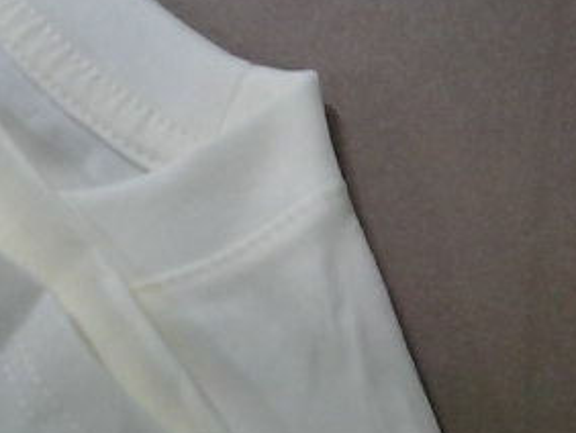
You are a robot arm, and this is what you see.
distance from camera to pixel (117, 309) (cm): 17.9
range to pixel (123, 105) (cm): 19.2
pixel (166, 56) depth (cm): 19.2
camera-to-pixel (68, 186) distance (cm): 19.0
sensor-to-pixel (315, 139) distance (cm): 17.6
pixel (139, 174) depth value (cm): 18.7
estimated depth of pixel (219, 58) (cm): 18.9
